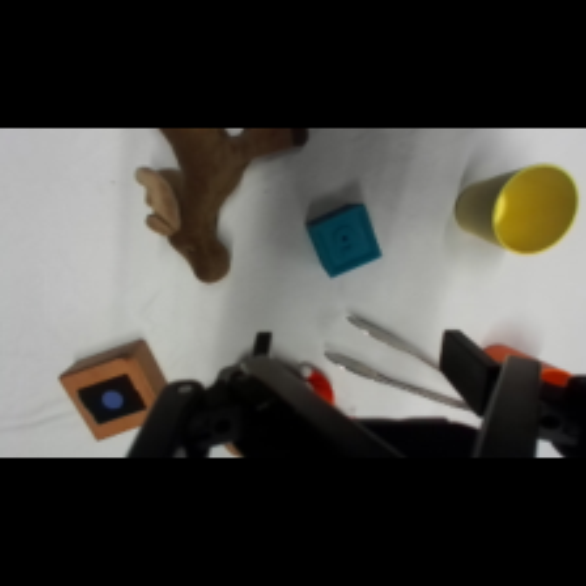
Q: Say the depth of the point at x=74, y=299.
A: 14.1 inches.
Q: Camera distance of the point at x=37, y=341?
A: 14.4 inches.
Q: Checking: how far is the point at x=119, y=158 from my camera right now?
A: 12.8 inches.
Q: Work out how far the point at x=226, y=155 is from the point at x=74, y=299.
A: 9.4 inches.
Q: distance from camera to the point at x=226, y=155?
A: 11.2 inches.
